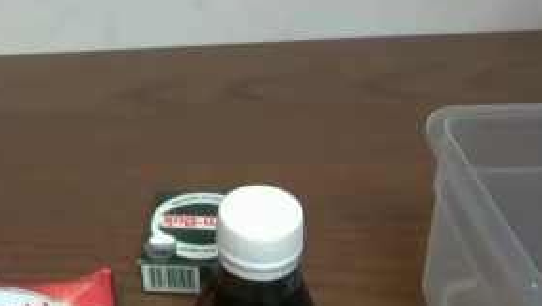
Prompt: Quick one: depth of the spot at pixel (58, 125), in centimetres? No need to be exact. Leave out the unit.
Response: 48

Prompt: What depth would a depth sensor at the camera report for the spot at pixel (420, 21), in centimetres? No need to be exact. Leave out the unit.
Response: 64

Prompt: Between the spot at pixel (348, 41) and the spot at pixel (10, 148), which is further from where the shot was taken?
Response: spot at pixel (348, 41)

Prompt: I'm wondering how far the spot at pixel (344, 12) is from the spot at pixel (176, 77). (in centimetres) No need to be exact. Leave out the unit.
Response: 18

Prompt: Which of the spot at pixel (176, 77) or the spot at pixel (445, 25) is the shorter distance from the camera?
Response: spot at pixel (176, 77)

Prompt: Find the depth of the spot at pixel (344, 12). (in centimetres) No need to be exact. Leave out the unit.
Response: 62

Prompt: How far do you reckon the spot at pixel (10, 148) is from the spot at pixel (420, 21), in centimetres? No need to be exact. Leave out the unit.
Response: 41

